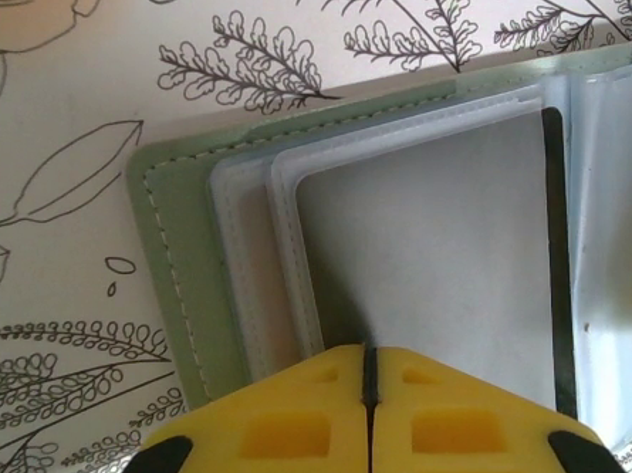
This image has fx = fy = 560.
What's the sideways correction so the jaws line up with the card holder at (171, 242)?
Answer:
31 millimeters left
